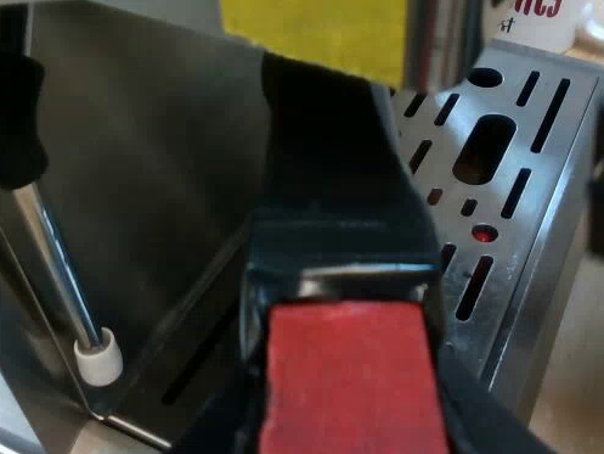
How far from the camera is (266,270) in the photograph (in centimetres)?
9.4

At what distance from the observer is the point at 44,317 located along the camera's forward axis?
21.2cm

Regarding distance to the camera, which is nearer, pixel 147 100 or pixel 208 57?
pixel 147 100

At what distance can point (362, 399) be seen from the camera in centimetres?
8.3

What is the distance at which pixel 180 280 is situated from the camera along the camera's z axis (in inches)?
10.91

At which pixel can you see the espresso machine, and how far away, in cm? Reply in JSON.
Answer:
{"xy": [145, 128], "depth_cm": 22.9}

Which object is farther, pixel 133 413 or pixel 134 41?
pixel 133 413

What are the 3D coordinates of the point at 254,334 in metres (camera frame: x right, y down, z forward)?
(-0.006, 0.014, 0.096)

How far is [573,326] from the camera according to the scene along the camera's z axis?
345 mm

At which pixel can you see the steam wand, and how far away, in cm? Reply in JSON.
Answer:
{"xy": [55, 275], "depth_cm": 20.0}

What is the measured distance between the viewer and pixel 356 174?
110mm

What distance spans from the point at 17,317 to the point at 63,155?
0.047 metres

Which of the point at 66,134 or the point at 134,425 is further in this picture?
the point at 134,425

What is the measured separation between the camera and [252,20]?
0.248 ft

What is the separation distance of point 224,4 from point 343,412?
46mm

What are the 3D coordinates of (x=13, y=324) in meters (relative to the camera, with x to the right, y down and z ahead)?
(-0.079, 0.027, 0.205)

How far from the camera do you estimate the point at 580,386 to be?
321mm

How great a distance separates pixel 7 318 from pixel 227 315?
0.309ft

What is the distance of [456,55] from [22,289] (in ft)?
0.530
